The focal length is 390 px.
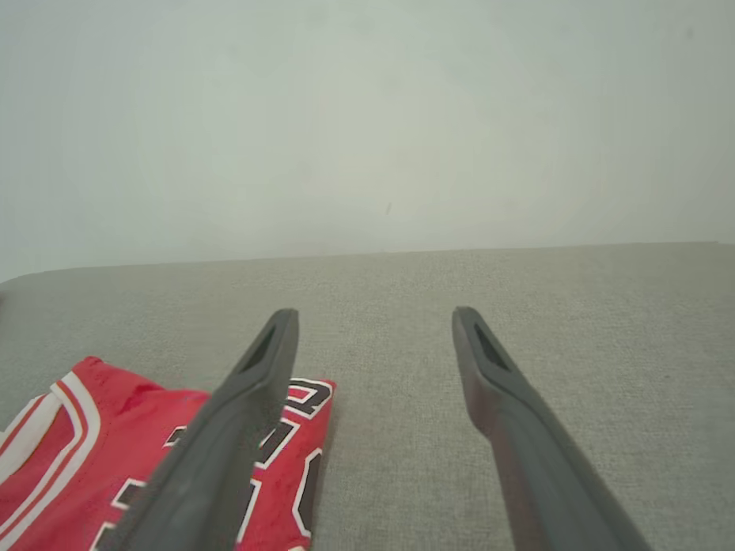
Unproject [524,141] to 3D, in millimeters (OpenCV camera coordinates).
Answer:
(204, -174, 494)

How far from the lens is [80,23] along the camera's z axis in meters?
0.532

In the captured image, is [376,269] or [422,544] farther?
[376,269]

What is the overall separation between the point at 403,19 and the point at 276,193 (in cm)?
29.3

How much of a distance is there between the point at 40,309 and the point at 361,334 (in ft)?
1.246

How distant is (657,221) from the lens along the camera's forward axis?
506 mm

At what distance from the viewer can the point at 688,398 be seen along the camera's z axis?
0.704 ft

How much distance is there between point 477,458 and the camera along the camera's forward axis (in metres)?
0.204

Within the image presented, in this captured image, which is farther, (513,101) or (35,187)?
(35,187)

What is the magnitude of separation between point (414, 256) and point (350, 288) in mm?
92

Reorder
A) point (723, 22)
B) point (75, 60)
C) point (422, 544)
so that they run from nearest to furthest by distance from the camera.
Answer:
1. point (422, 544)
2. point (723, 22)
3. point (75, 60)

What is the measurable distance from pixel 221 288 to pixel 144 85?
14.14 inches

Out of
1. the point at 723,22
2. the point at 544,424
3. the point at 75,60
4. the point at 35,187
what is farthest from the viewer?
the point at 35,187

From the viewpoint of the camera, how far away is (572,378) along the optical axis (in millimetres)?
240

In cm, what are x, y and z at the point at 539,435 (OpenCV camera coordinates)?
(3.1, 2.9, 6.8)

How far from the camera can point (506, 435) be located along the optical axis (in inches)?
2.81

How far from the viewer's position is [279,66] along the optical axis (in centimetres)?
50.8

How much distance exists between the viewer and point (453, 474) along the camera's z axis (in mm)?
199

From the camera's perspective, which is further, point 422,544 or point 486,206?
point 486,206

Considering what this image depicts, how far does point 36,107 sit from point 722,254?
944 mm

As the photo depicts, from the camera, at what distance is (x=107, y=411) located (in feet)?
0.810

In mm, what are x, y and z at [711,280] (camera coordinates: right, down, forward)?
(305, 4, 321)

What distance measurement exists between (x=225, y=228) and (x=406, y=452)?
0.534 meters
